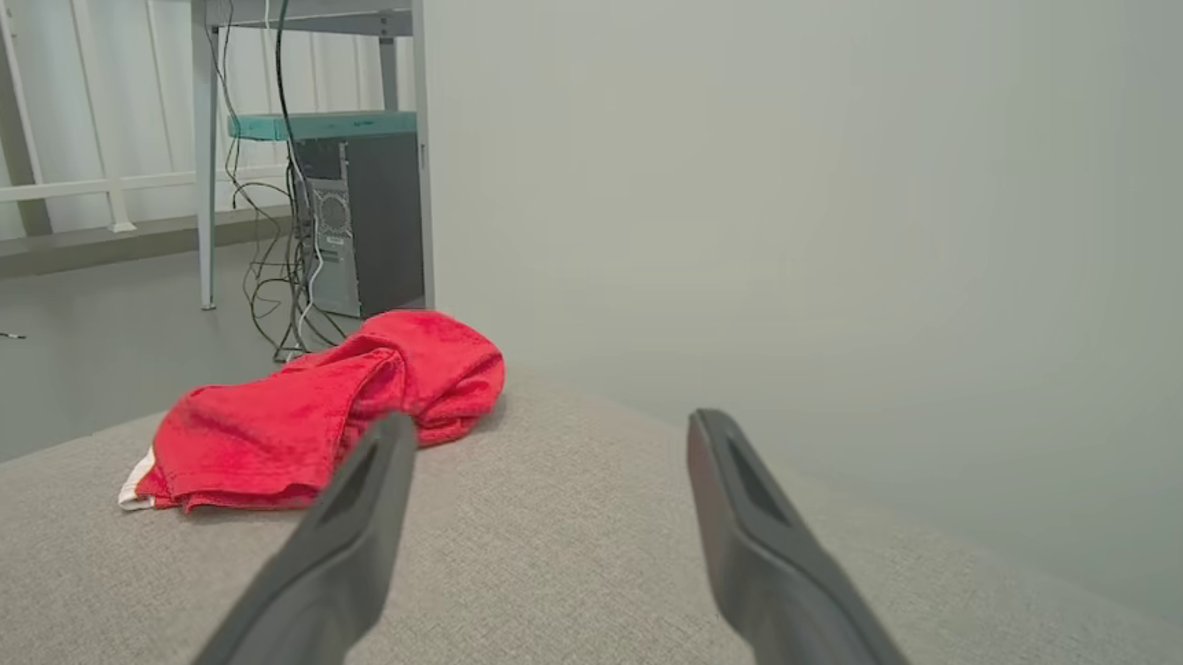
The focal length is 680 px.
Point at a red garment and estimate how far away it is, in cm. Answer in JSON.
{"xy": [252, 443], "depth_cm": 36.3}
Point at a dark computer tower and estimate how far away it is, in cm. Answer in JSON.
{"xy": [362, 168], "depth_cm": 174.1}
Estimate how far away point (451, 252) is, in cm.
100.2
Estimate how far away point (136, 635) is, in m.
0.28
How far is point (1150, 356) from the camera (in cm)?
48.9
